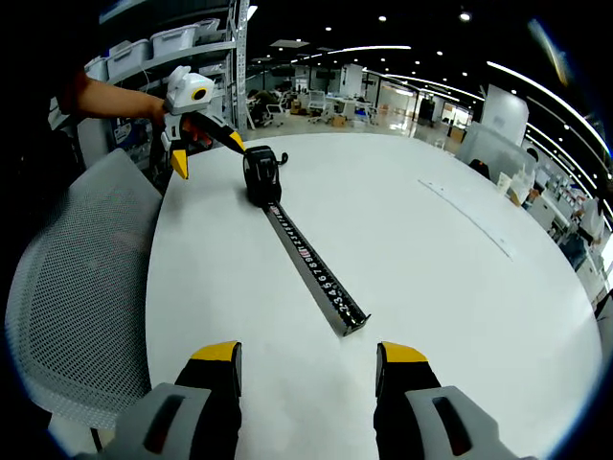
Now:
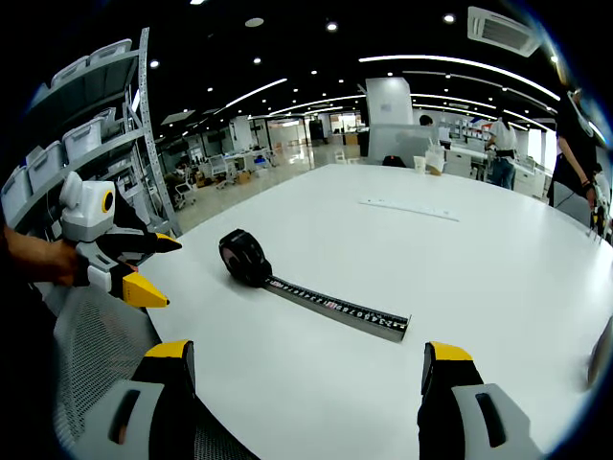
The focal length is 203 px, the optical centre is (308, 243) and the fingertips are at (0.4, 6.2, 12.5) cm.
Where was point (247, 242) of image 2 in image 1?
[261, 157]
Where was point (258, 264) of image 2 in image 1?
[267, 184]
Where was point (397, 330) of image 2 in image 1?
[344, 321]
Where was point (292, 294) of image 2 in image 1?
[280, 225]
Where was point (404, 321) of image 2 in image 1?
[360, 317]
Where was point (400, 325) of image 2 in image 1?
[352, 318]
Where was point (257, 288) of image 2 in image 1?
[257, 207]
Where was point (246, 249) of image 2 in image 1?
[258, 163]
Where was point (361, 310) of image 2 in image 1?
[327, 276]
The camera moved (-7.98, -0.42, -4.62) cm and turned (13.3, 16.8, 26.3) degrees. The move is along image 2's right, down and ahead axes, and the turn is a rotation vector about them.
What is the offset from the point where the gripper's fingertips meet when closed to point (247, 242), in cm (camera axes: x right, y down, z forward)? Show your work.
Match in image 1: (261, 157)
Lens distortion: small
Without the rotation = (261, 157) rotated by (-13.3, -16.8, -26.3) degrees = (171, 245)
Parallax in x = 171 - 247 = -76 px
Pixels from centre = 171 - 308 = -137 px
Depth = (focal length * move right - pixels from centre * move ahead) / parallax = (203 * (-7.98) - (-137) * (-4.62)) / (-76) = (-1619.94 - 632.94) / (-76) = -2252.88 / (-76) = 29.6 cm
Right of the camera ~ -9.2 cm
Down from the camera ~ -0.1 cm
Offset = (right, down, depth) - fingertips = (-9.2, -0.1, 29.6) - (0.4, 6.2, 12.5) = (-9.6, -6.3, 17.1) cm
Is that point where the fingertips would close? no
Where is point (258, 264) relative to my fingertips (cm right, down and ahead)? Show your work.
Match in image 1: (267, 184)
Lens distortion: small
Without the rotation = (267, 184) rotated by (-13.3, -16.8, -26.3) degrees = (189, 268)
Parallax in x = 189 - 258 = -69 px
Pixels from centre = 189 - 308 = -119 px
Depth = (focal length * move right - pixels from centre * move ahead) / parallax = (203 * (-7.98) - (-119) * (-4.62)) / (-69) = (-1619.94 - 549.78) / (-69) = -2169.72 / (-69) = 31.4 cm
Right of the camera ~ -8.1 cm
Down from the camera ~ 3.4 cm
Offset = (right, down, depth) - fingertips = (-8.1, 3.4, 31.4) - (0.4, 6.2, 12.5) = (-8.5, -2.8, 18.9) cm
Is that point where the fingertips would close? no
